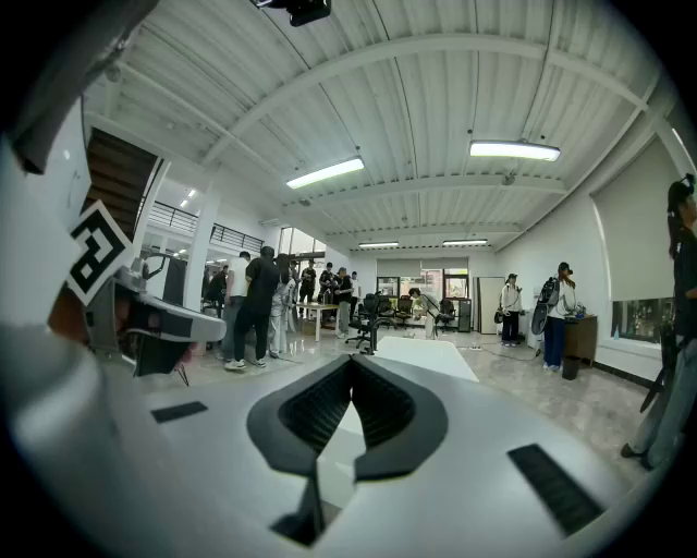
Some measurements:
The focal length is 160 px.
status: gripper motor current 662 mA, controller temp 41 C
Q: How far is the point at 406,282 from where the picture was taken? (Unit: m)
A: 5.25
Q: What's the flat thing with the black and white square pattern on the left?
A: a fiducial marker tag
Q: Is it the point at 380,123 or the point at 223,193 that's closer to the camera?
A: point at 380,123
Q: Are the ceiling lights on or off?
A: The ceiling lights are on.
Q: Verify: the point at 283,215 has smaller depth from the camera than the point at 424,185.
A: no
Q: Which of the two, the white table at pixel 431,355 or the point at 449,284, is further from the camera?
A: point at 449,284
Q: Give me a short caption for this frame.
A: Fisheye view from a gripper in a bright white room with people standing around.
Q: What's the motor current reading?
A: 662 mA
